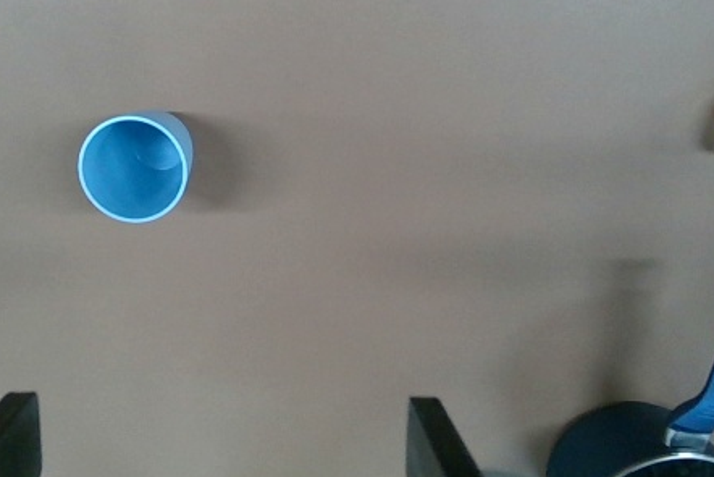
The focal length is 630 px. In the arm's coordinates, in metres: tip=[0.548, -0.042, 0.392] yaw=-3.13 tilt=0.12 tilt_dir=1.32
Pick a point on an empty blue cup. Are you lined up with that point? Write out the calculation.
Empty blue cup: at (134, 165)
Spot straight below the gripper: (267, 148)
Error right in the picture ≈ -0.113 m
Error up in the picture ≈ -0.011 m
Picture right, in the arm's axes = (cos(yaw), sin(yaw)) = (cos(-3.13), sin(-3.13)) = (-1.000, -0.012)
Picture up, in the arm's axes = (-sin(yaw), cos(yaw)) = (0.012, -1.000)
Move = error right * picture right + error up * picture up = -0.113 * (-1.000, -0.012) + (-0.011) * (0.012, -1.000) = (0.113, 0.012) m
New position = tip + move = (0.548, -0.042) + (0.113, 0.012) = (0.661, -0.030) m
Length of the move = sqrt(0.113^2 + 0.012^2) = 0.114 m
Lined up (within 0.02 m)? 0.114 >= 0.02, so no
